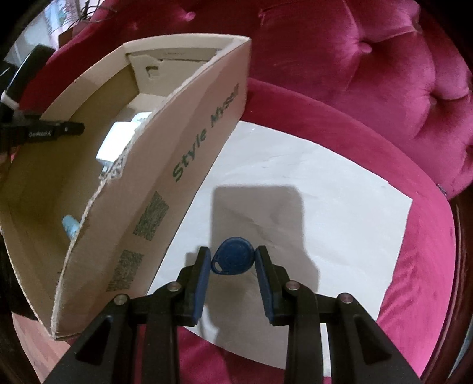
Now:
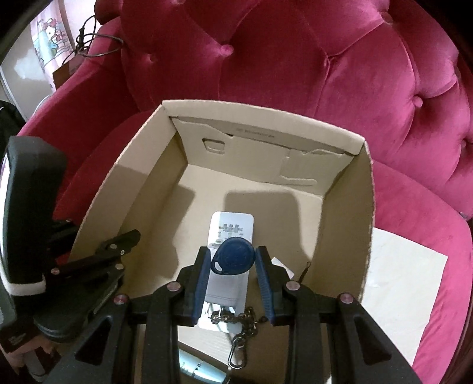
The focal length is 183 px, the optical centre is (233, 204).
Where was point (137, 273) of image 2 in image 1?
[77, 167]
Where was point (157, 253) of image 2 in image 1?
[95, 151]
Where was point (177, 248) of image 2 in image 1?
hidden
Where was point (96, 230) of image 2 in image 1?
[56, 113]
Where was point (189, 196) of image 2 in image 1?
[131, 112]
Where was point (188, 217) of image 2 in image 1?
hidden
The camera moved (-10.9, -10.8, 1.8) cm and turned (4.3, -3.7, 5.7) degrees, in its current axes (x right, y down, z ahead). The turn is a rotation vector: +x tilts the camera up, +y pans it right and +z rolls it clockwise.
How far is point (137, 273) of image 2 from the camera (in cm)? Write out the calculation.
Same point in image 1: (77, 167)
Lens distortion: too large to triangulate
Estimated depth ≈ 20.3 cm
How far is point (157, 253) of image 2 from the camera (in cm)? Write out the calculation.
Same point in image 1: (95, 151)
Lens distortion: too large to triangulate
Estimated depth ≈ 21.6 cm
